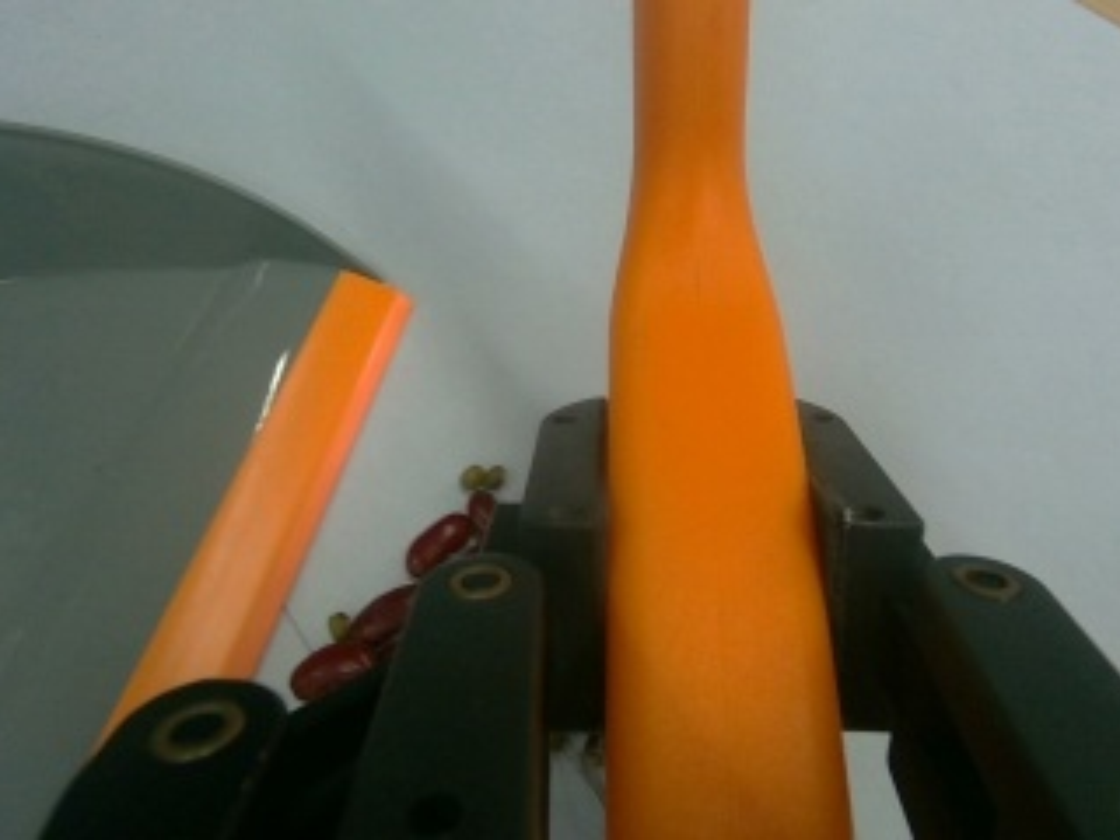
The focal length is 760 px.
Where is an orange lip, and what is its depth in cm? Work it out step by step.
Location: (271, 488)
Edge pixels: (220, 498), (311, 544)
Size in the image = √((311 - 220)² + (544 - 498)²) = 102 px
Real size ≈ 1.9 cm
Distance = focal length · real size / size in the image = 760 · 1.9 / 102 = 14.2 cm
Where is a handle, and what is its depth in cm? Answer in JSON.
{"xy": [708, 526], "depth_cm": 8.2}
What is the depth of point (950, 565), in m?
0.074
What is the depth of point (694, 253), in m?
0.106
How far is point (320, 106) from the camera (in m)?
0.206
